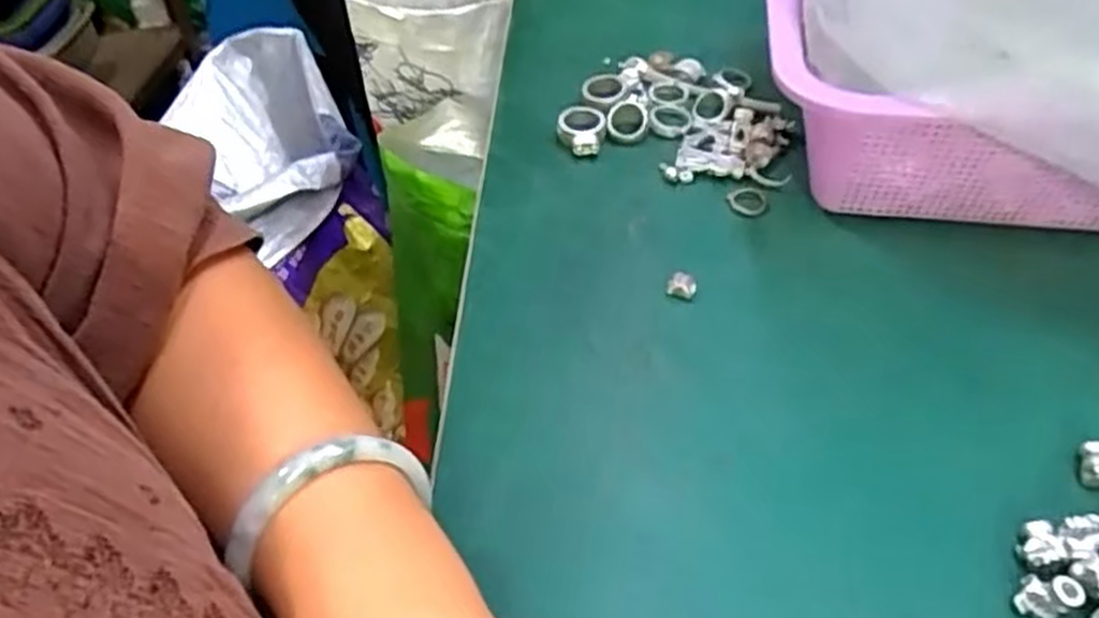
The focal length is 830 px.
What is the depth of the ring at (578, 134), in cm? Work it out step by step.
Endpoints: (581, 104), (581, 157)
Physical size ≈ 2.9 cm
Size in pixels = 157 − 104 = 53 px
Distance = focal length × physical size / size in pixels = 830 × 2.9 / 53 = 45.4 cm
